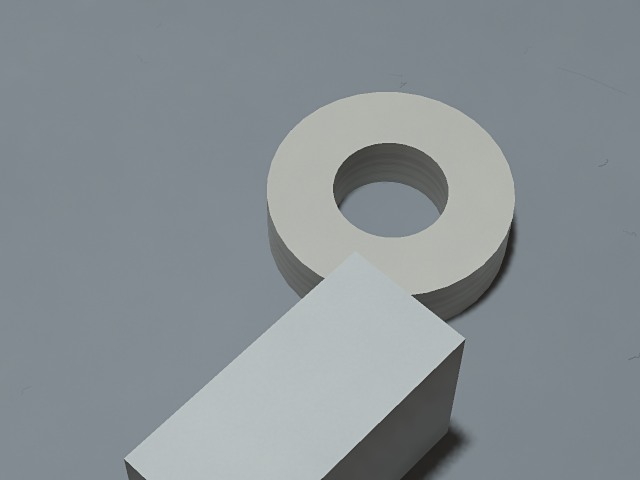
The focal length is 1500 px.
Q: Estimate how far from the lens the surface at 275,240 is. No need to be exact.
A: Close to 41 centimeters.
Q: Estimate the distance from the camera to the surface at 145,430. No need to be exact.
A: Approximately 39 centimeters.
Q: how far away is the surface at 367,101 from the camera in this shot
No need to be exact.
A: Roughly 43 centimeters from the viewpoint.
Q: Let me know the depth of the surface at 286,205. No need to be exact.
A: That's 41 centimeters.
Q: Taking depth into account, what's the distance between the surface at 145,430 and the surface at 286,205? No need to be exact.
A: About 7 centimeters.
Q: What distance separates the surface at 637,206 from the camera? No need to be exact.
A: I'd say 43 centimeters.
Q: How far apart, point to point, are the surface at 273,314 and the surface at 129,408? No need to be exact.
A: That's roughly 5 centimeters.
